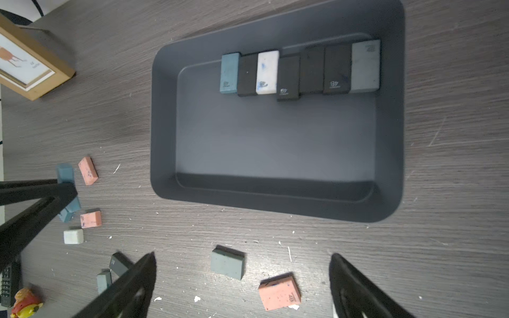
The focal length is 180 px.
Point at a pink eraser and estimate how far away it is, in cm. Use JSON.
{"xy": [85, 164], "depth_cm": 33.5}
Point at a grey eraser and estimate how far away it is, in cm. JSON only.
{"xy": [227, 263], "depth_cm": 23.2}
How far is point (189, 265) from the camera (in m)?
0.265
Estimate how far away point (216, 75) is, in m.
0.250
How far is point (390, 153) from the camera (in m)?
0.161
